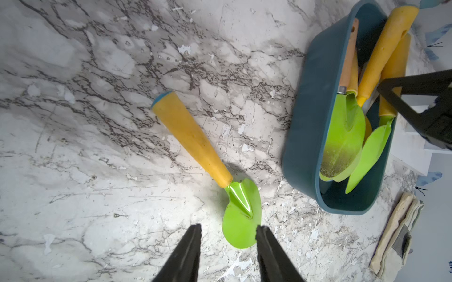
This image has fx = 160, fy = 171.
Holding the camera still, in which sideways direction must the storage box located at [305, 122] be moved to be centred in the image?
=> left
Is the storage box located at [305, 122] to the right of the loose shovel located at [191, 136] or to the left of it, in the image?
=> right
